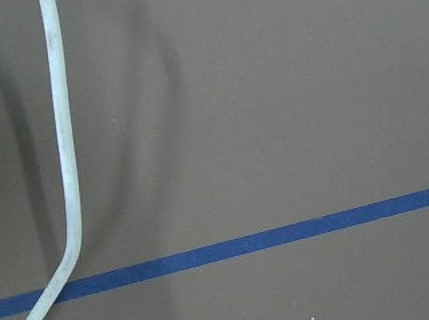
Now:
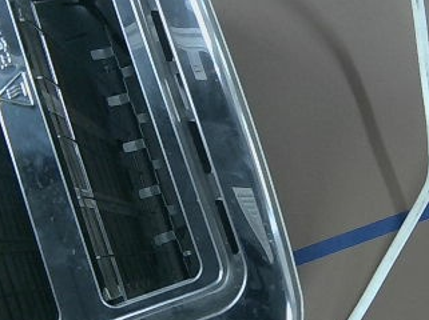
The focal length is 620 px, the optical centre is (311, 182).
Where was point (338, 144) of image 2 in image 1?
out of view
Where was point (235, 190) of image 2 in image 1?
out of view
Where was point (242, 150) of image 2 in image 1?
out of view
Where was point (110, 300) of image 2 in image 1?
out of view
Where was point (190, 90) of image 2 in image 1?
out of view
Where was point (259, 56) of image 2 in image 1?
out of view
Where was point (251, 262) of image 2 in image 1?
out of view
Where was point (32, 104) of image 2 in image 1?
out of view
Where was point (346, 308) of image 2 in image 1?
out of view
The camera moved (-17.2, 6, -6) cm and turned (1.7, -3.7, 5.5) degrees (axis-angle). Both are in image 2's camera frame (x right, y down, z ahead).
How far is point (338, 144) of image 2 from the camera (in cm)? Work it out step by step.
Same point in image 1: out of view, so can't triangulate
Estimated depth ≈ 41.4 cm
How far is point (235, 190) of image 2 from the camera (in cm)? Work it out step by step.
Same point in image 1: out of view, so can't triangulate
Estimated depth ≈ 22.8 cm
